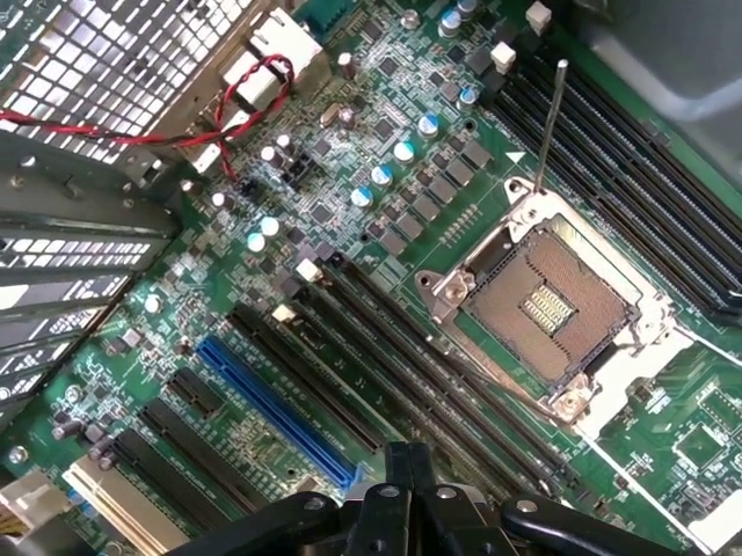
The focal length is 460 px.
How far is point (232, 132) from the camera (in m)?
0.187
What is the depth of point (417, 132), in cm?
19.9
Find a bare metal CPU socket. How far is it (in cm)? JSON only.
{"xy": [542, 301], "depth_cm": 20.0}
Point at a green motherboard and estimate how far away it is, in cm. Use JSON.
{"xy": [663, 463], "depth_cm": 20.2}
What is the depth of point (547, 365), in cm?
20.1
